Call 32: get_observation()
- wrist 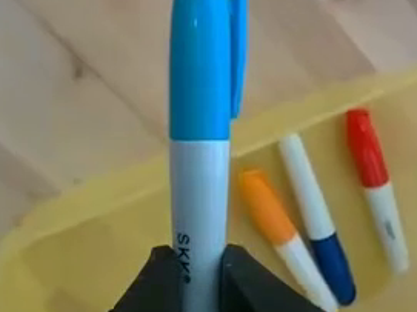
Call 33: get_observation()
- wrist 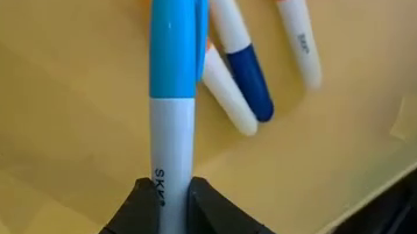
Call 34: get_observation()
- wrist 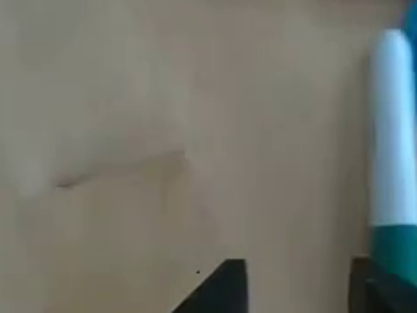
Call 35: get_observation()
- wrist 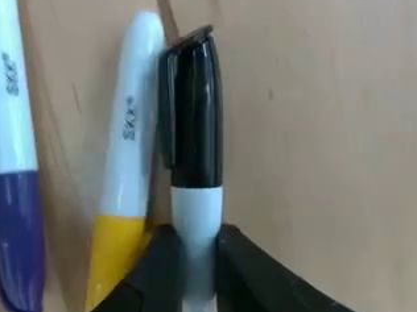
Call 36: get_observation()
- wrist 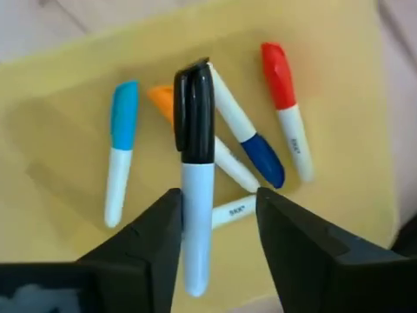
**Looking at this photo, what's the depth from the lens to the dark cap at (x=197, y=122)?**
Approx. 9.7 centimeters

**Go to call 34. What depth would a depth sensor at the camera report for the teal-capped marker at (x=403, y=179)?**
Approx. 14.0 centimeters

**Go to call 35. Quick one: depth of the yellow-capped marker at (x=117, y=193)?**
Approx. 10.3 centimeters

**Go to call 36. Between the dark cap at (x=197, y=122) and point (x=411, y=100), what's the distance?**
Approx. 16.6 centimeters

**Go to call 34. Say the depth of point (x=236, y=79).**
Approx. 15.5 centimeters

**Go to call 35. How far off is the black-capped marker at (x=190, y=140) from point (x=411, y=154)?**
Approx. 6.0 centimeters

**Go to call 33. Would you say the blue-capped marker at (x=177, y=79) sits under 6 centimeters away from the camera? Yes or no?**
No

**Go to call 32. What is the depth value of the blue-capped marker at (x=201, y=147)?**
Approx. 10.1 centimeters

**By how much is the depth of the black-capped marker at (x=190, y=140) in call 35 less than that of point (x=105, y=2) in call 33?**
5.4 centimeters

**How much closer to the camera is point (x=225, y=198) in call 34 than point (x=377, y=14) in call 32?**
9.3 centimeters

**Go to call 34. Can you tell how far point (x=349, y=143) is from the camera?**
Approx. 15.2 centimeters

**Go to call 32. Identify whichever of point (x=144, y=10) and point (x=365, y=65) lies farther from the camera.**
Point (x=365, y=65)

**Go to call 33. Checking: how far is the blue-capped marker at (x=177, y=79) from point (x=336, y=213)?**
Approx. 9.4 centimeters

